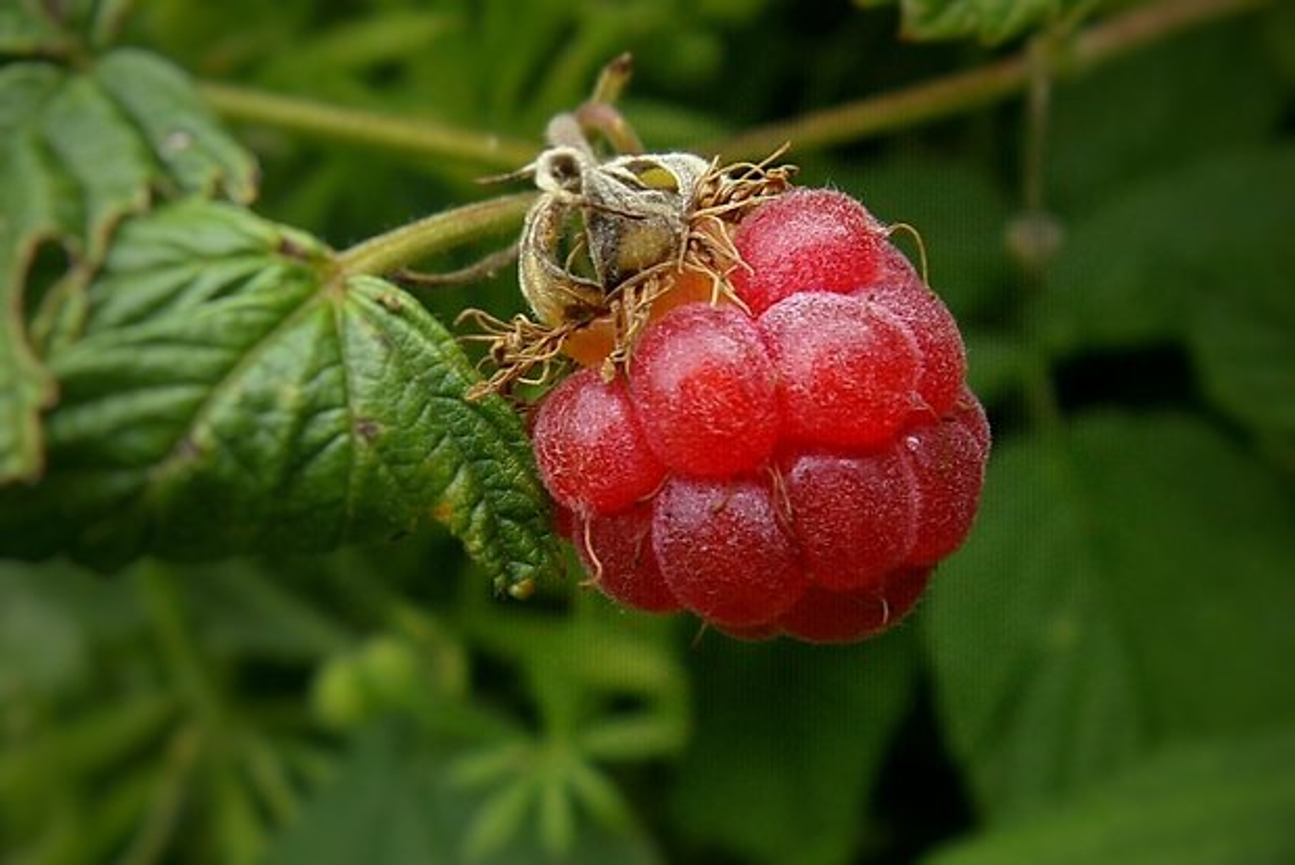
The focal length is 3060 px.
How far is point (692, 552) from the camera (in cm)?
10.3
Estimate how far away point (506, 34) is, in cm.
15.6
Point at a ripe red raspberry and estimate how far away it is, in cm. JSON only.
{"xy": [778, 441], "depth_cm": 10.4}
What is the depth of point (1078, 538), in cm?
15.6
